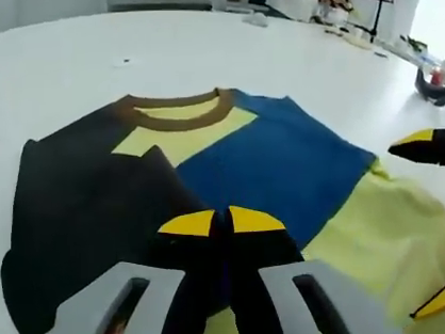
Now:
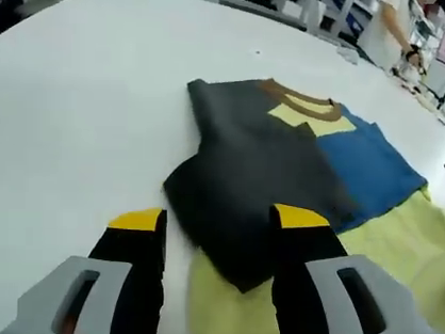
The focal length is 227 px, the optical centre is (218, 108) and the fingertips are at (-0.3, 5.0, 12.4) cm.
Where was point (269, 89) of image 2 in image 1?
[122, 112]
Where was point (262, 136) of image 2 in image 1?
[96, 190]
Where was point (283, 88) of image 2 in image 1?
[145, 100]
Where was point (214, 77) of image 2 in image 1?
[68, 117]
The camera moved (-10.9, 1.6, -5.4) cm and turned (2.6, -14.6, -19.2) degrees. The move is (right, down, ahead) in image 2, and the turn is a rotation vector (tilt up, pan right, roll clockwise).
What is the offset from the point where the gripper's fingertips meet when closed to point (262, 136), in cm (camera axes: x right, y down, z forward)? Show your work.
Same point in image 1: (96, 190)
Lens distortion: too large to triangulate
Depth: about 20.5 cm
Right of the camera = (x - centre x) * depth / focal length = (262 - 218) * 20.5 / 227 = 4.0 cm
Down from the camera = (y - centre y) * depth / focal length = (136 - 108) * 20.5 / 227 = 2.5 cm
Offset = (right, down, depth) - fingertips = (4.0, 2.5, 20.5) - (-0.3, 5.0, 12.4) = (4.3, -2.5, 8.1) cm
Would closing now pinch that exact spot? no
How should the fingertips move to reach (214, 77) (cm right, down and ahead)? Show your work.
Same point in image 1: (68, 117)
Lens distortion: too large to triangulate
Depth: about 29.4 cm
Right of the camera = (x - centre x) * depth / focal length = (214 - 218) * 29.4 / 227 = -0.5 cm
Down from the camera = (y - centre y) * depth / focal length = (77 - 108) * 29.4 / 227 = -4.0 cm
Offset = (right, down, depth) - fingertips = (-0.5, -4.0, 29.4) - (-0.3, 5.0, 12.4) = (-0.2, -9.0, 17.0) cm
Would closing now pinch that exact spot? no
